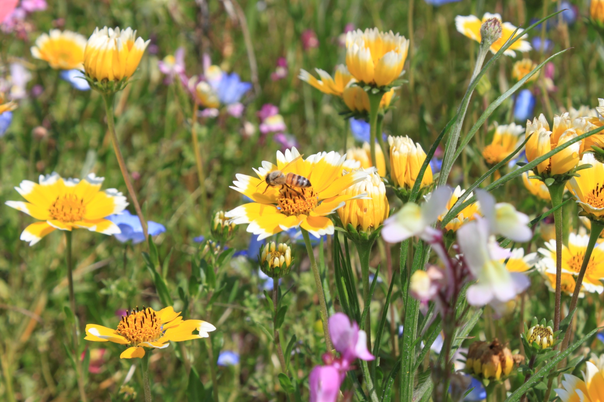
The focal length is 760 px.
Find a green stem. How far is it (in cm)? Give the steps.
Location: (557, 222)
Opposite edges: (557, 182), (557, 329)
Size in pixels = 329 − 182 = 147 px
Real size ≈ 3.5 cm
Distance from the camera = focal length × real size ÷ size in pixels = 760 × 3.5 ÷ 147 = 18.1 cm
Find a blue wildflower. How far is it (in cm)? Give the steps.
Location: (133, 227)
Opposite edges: (107, 218), (164, 231)
Size in pixels = √((164 − 107)² + (231 − 218)²) = 58 px
Real size ≈ 2.0 cm
Distance from the camera = focal length × real size ÷ size in pixels = 760 × 2.0 ÷ 58 = 26.2 cm
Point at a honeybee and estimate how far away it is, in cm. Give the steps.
Location: (287, 179)
Opposite edges: (258, 183), (310, 181)
Size in pixels = √((310 − 258)² + (183 − 181)²) = 52 px
Real size ≈ 1.3 cm
Distance from the camera = focal length × real size ÷ size in pixels = 760 × 1.3 ÷ 52 = 19.0 cm
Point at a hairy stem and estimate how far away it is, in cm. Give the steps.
Location: (120, 160)
Opposite edges: (104, 93), (145, 237)
Size in pixels = √((145 − 104)² + (237 − 93)²) = 150 px
Real size ≈ 4.0 cm
Distance from the camera = focal length × real size ÷ size in pixels = 760 × 4.0 ÷ 150 = 20.3 cm
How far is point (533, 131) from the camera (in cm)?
17.9
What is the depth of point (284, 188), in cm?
19.1
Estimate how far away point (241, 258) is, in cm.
26.8
